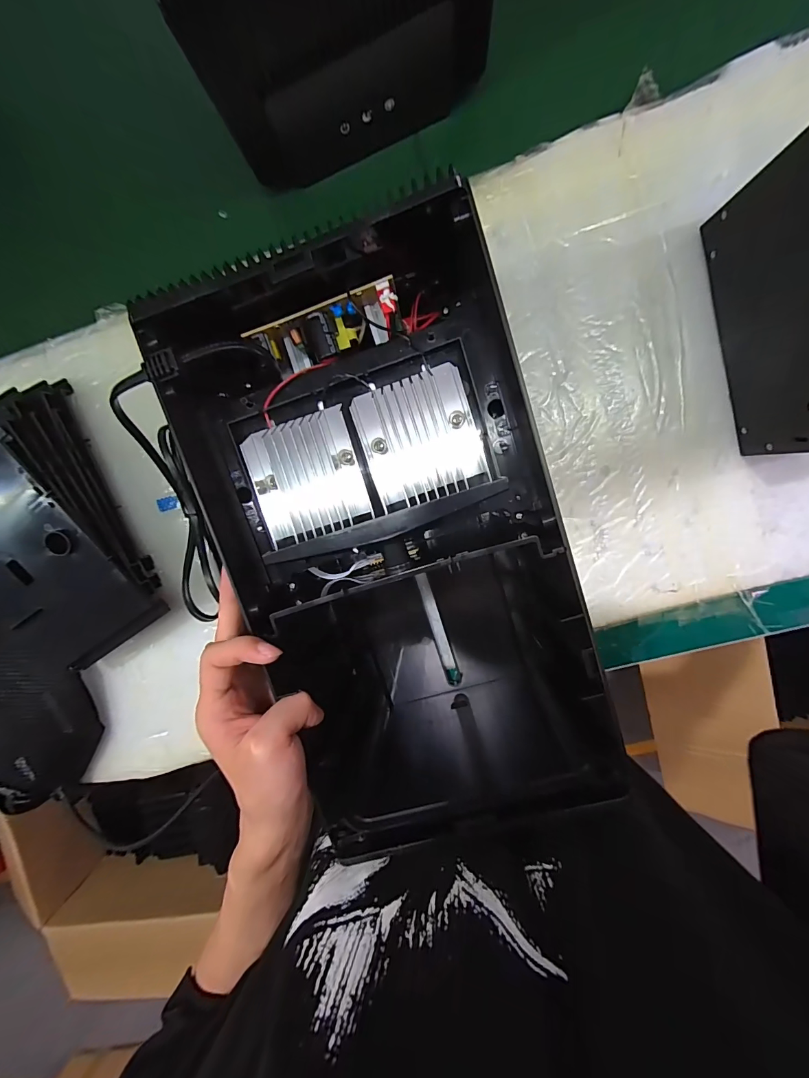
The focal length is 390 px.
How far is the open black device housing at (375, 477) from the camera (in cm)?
28.8
